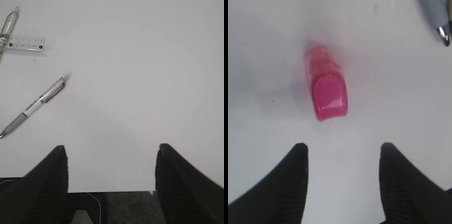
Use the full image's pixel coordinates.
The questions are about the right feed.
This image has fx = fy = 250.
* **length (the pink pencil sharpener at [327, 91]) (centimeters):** 4.4
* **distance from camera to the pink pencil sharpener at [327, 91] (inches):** 5.1
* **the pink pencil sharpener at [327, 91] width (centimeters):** 1.9
